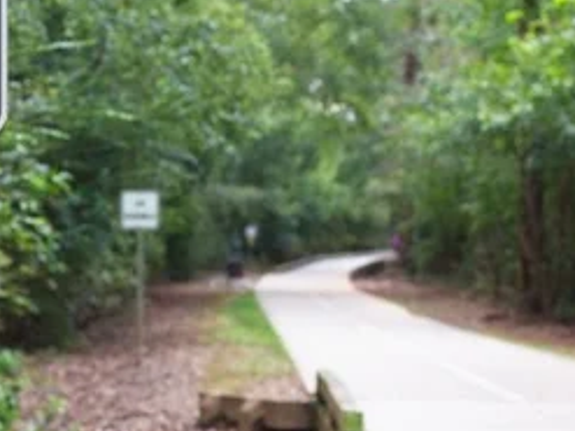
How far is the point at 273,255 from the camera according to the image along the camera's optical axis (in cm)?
7823

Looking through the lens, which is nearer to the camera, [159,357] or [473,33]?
[159,357]

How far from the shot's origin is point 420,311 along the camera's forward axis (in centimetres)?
3862

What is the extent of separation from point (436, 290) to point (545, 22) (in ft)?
64.4

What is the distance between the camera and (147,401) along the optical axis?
18763 millimetres

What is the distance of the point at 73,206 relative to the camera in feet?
91.1

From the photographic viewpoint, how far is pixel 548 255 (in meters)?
35.2

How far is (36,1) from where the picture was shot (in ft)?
61.2

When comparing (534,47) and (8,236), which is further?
(534,47)

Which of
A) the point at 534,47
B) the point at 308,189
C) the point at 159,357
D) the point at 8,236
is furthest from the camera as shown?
the point at 308,189

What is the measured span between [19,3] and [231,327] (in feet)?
47.5

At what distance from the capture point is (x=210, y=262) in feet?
203

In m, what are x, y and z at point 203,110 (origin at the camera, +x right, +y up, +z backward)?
(-1.59, 1.99, -30.08)

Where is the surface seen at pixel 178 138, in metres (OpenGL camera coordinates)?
(-2.05, 1.44, -29.57)

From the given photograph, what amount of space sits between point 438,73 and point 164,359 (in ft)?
57.3

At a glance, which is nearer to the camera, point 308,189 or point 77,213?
point 77,213

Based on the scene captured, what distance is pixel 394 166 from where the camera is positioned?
5372 cm

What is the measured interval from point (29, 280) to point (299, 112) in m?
28.8

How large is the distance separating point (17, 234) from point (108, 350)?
13.5 metres

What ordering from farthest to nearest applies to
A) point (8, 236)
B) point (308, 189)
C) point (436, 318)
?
point (308, 189) > point (436, 318) > point (8, 236)

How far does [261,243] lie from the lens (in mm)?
76705

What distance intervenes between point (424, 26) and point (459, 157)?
1634cm

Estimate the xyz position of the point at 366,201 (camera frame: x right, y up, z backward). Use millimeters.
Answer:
(3086, 558, -62511)
